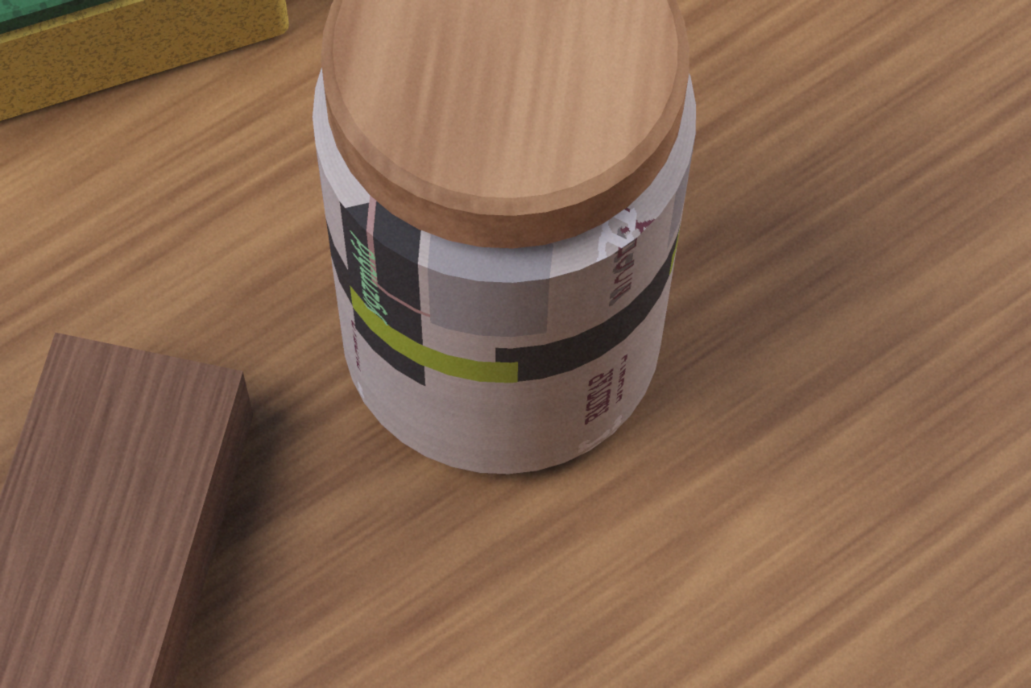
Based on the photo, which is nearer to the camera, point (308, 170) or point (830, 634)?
point (830, 634)

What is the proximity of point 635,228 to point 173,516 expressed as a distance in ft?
0.361

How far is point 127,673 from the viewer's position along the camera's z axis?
40.6 centimetres

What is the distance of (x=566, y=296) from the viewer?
372mm

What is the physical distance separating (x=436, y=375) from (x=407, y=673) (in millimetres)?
63

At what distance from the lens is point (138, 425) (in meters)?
0.426

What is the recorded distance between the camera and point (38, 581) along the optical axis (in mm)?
413

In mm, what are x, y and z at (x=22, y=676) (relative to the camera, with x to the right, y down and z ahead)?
(-88, 59, 405)

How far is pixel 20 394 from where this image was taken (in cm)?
45.2

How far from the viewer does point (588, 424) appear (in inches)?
16.88

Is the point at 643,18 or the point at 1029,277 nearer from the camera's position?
the point at 643,18

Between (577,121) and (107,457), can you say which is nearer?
(577,121)

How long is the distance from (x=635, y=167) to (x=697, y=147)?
128 mm

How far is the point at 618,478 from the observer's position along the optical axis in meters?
0.446

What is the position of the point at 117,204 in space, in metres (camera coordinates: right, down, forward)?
(-0.083, -0.029, 0.470)

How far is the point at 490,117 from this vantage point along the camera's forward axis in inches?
13.90

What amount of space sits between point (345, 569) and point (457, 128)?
117 millimetres
